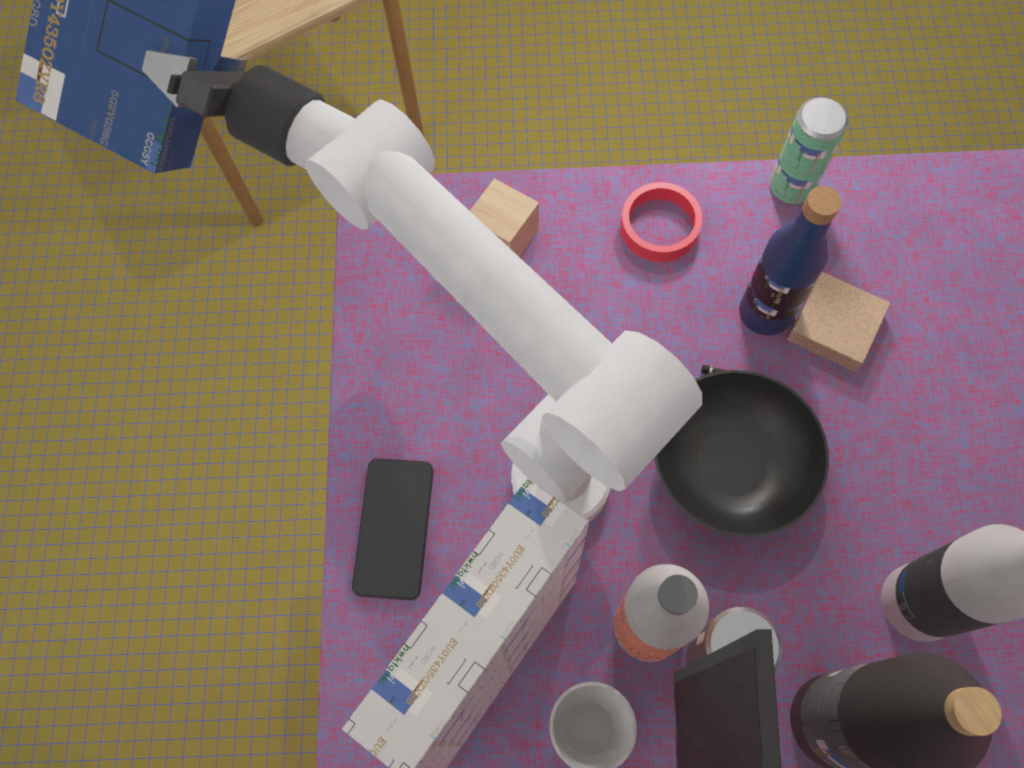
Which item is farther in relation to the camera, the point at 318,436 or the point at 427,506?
the point at 318,436

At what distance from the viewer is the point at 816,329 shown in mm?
1023

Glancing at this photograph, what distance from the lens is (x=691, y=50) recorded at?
2.067 meters

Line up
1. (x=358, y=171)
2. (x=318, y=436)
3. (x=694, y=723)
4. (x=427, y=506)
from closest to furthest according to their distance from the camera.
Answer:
1. (x=694, y=723)
2. (x=358, y=171)
3. (x=427, y=506)
4. (x=318, y=436)

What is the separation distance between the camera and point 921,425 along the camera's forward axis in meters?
1.008

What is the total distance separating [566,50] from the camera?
2.076 meters

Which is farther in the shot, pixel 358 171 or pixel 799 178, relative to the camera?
pixel 799 178

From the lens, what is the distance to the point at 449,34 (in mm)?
2099

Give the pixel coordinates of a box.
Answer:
[473,635]

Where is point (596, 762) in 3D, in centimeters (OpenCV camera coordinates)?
(7.7, 34.3, 85.8)

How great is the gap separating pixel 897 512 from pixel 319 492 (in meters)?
1.069

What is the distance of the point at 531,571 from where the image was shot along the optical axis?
0.679m

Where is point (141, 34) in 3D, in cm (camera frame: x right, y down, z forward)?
(-33.4, -31.5, 85.3)

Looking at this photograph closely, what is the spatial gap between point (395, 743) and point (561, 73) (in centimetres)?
169.6

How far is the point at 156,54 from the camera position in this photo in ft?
2.755

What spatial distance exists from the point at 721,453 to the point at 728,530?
9.5 centimetres

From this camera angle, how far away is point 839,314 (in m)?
1.028

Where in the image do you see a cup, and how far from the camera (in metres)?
(592, 726), 0.905 metres

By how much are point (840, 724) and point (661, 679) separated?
20.4 cm
